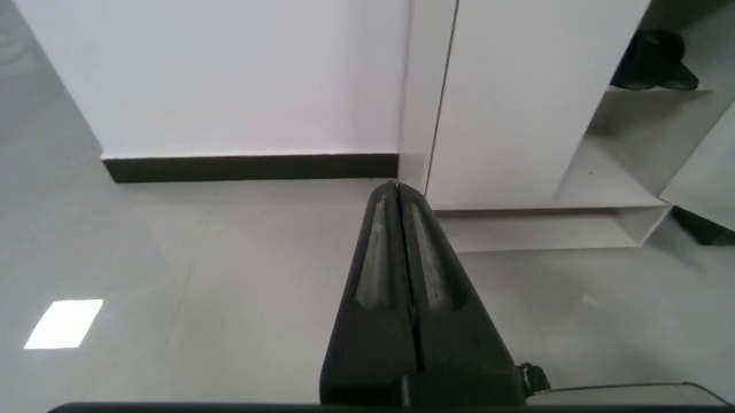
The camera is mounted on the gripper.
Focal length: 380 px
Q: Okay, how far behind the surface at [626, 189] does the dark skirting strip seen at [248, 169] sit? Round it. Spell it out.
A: sixteen centimetres
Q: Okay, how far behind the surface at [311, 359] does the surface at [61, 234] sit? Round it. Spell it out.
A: fifteen centimetres
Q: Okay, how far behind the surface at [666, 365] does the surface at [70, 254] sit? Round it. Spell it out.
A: eleven centimetres
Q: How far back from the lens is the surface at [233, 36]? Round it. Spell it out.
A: seventy-three centimetres
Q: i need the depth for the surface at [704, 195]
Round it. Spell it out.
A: seventy centimetres
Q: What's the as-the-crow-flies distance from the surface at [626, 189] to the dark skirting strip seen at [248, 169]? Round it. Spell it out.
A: eighty-four centimetres
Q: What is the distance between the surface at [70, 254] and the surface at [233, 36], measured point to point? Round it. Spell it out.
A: fifty-five centimetres
